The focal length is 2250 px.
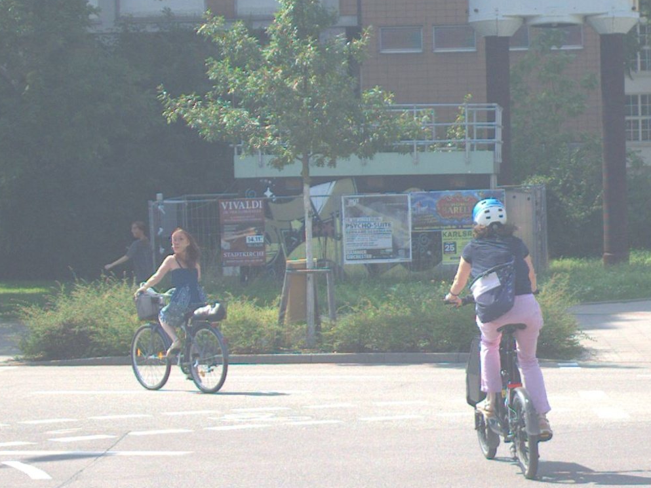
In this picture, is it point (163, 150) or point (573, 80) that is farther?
point (573, 80)

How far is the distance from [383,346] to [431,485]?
17.0 m

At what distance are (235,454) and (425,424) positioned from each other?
286 centimetres

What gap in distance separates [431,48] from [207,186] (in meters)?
20.0

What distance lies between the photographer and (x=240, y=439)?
1652 centimetres

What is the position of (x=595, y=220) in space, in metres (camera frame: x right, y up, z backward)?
(6.02, 0.53, -49.89)

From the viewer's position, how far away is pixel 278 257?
40.3 meters

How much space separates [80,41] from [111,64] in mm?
760

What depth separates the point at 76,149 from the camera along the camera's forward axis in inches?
1898

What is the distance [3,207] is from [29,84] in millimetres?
2928

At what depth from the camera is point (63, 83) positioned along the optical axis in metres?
42.5

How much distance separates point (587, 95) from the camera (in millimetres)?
55144

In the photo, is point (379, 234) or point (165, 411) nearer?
point (165, 411)

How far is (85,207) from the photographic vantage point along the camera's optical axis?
158 ft

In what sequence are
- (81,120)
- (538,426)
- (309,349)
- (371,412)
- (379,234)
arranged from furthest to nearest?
(81,120) → (379,234) → (309,349) → (371,412) → (538,426)

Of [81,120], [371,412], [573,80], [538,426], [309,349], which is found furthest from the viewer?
[573,80]

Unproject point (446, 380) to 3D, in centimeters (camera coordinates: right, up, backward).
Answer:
(128, -145, -2381)

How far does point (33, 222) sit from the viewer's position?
50.0 metres

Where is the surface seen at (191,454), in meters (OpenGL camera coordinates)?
(-0.92, -1.43, -15.39)

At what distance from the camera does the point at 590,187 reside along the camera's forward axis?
50631 mm

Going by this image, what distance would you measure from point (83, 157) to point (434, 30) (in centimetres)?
2165

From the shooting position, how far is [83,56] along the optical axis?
1776 inches

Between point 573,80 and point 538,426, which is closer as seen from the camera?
point 538,426
